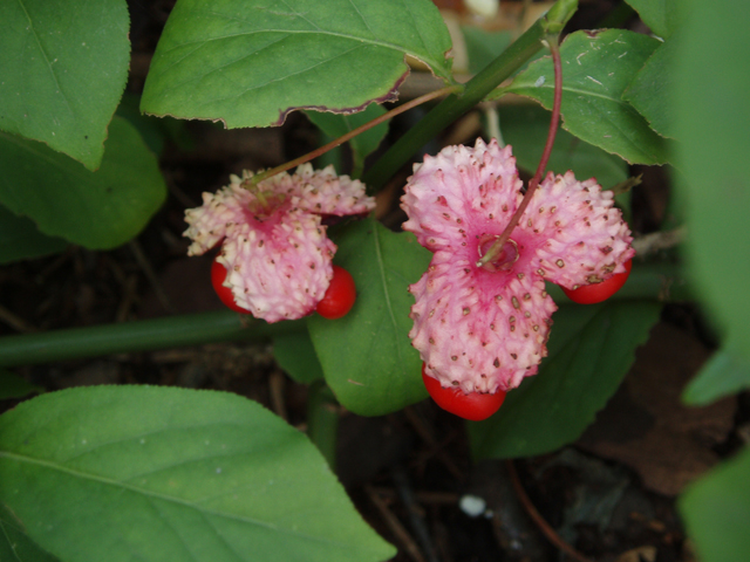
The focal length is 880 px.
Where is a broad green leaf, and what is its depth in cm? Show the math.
Pixel: (373, 323)
Opposite edges: (368, 415), (380, 225)
Size in the image = √((380 - 368)² + (415 - 225)²) = 190 px
Actual size ≈ 1.7 cm
Depth = focal length · actual size / size in the image = 880 · 1.7 / 190 = 7.9 cm
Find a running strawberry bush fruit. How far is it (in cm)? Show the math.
Pixel: (277, 237)
Opposite edges: (223, 281), (356, 180)
Size in the image = √((356 - 223)² + (281 - 180)²) = 167 px
Actual size ≈ 1.3 cm
Depth = focal length · actual size / size in the image = 880 · 1.3 / 167 = 6.9 cm
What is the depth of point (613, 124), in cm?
6.8
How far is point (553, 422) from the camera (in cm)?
9.5
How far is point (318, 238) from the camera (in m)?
0.069
